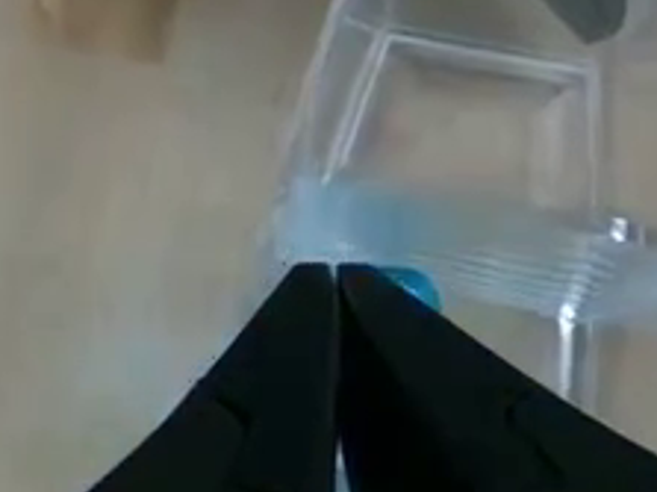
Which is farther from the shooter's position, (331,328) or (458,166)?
(458,166)

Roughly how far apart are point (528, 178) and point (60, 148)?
10.6 cm

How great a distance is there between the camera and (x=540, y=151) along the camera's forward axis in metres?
0.219

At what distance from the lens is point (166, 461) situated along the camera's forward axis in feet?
0.211

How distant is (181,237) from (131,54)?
0.147ft

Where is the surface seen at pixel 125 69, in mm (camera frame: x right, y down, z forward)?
(-47, -41, 217)

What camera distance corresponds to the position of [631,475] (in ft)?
0.211

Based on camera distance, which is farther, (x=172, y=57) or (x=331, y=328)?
(x=172, y=57)

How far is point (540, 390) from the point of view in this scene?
77 mm

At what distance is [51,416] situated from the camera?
20.5cm

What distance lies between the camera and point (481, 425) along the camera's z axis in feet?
0.232

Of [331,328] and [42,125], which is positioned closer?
[331,328]

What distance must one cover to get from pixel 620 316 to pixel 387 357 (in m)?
0.137

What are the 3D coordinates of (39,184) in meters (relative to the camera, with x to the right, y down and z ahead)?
(-0.065, -0.014, 0.213)

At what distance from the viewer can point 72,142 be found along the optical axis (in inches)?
8.44

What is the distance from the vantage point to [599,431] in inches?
2.79

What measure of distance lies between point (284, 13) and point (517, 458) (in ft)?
0.559

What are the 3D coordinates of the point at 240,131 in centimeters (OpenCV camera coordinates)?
(-2.0, -2.6, 21.6)

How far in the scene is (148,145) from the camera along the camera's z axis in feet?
0.704

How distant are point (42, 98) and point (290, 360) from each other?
0.155 meters
